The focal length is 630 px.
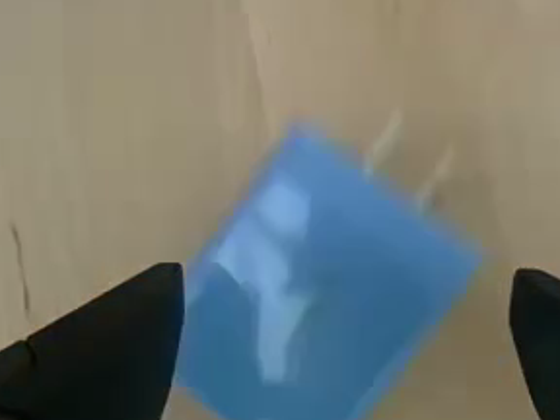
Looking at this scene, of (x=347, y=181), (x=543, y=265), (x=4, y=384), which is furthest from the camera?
(x=543, y=265)

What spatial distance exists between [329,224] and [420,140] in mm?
42

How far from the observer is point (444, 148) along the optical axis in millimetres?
152

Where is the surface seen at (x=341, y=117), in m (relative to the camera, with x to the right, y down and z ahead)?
(0.015, -0.023, 0.156)

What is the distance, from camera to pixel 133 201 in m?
0.159

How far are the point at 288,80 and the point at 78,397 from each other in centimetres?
10.6

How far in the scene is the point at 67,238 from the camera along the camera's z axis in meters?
0.160

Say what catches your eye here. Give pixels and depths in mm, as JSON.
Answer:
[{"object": "pale blue cube", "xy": [329, 325], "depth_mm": 122}]

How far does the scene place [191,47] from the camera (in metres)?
0.162

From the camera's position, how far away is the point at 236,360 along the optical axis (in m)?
0.123

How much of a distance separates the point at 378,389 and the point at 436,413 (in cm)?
2.9

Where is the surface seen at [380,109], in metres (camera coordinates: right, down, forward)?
(0.025, -0.025, 0.155)

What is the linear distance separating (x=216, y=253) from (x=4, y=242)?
67 millimetres

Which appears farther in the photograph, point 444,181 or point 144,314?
point 444,181

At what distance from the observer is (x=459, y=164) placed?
0.496ft

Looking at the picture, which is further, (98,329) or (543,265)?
(543,265)

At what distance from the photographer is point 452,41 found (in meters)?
0.155

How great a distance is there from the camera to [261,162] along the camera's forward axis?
0.157 m
